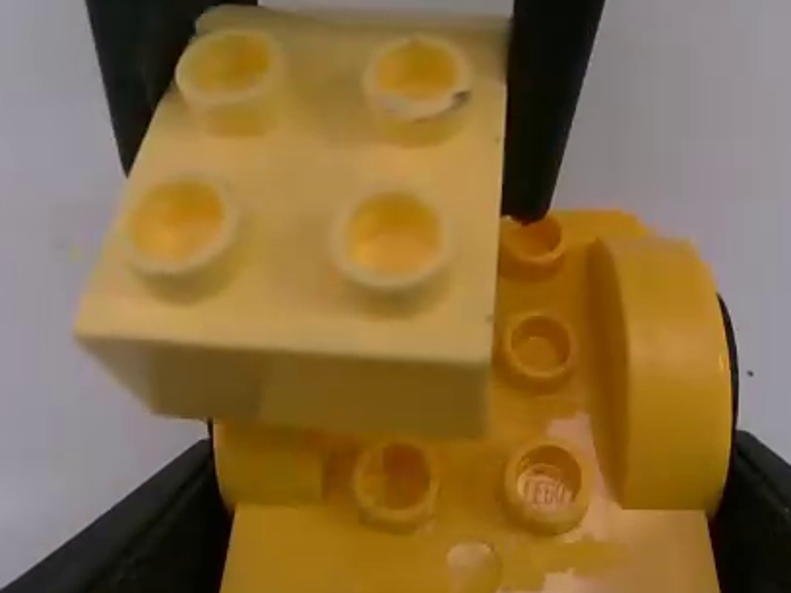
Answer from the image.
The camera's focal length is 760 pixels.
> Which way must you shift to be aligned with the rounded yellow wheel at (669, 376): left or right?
right
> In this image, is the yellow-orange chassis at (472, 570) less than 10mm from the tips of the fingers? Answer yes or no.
No
